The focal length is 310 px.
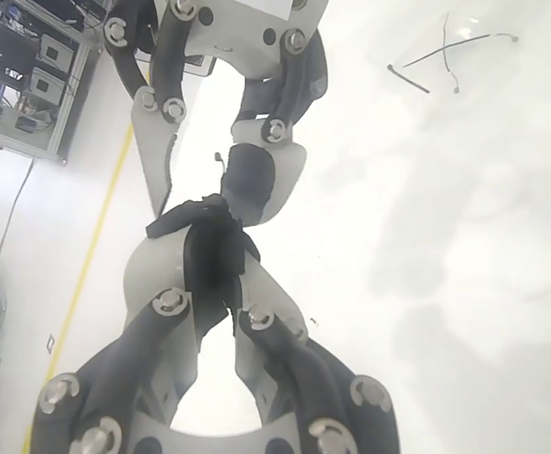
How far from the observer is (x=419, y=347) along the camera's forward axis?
32.4 centimetres

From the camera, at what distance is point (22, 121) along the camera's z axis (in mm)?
2513

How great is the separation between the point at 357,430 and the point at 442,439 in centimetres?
29.3

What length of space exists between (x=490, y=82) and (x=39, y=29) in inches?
138.77

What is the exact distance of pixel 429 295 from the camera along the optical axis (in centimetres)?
33.0

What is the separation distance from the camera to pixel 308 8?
4.98 inches

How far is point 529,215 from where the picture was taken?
30.8cm

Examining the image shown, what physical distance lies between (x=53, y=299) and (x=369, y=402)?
2993 millimetres

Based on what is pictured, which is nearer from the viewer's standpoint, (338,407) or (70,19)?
(338,407)

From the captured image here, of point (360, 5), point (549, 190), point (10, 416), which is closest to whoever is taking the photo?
point (549, 190)

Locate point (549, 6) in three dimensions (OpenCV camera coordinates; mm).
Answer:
(238, -197, 338)

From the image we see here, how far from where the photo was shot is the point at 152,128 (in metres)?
0.119

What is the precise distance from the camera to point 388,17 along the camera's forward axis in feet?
1.383

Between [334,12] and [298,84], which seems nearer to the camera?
[298,84]

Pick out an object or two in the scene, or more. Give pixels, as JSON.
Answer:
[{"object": "thin black zip tie", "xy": [217, 158]}]

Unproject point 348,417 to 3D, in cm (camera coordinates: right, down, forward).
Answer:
(1.6, 4.4, 7.4)

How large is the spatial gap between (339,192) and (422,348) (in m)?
0.187

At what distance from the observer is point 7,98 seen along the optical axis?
2572 mm
